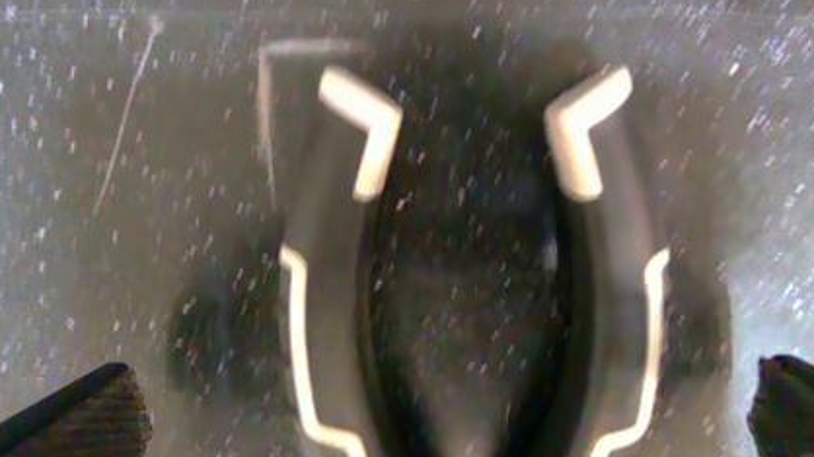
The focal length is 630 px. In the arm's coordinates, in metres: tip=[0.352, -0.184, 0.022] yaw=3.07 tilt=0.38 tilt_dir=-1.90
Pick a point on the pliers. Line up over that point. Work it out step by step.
Pliers: at (335, 304)
Going straight down, the gripper lands at: (434, 376)
Gap right in the image ≈ -0.014 m
Gap up in the image ≈ 0.017 m
Image right, in the arm's axes = (cos(yaw), sin(yaw)) = (cos(3.07), sin(3.07)) = (-0.997, 0.072)
Image up, in the arm's axes = (-sin(yaw), cos(yaw)) = (-0.072, -0.997)
Move = gap right × image right + gap up × image up = -0.014 × (-0.997, 0.072) + 0.017 × (-0.072, -0.997) = (0.013, -0.018) m
New position = tip + move = (0.352, -0.184) + (0.013, -0.018) = (0.365, -0.202) m
Length of the move = √(0.013² + (-0.018)²) = 0.022 m
Lined up already (within 0.02 m)? 0.022 ≥ 0.02, so no
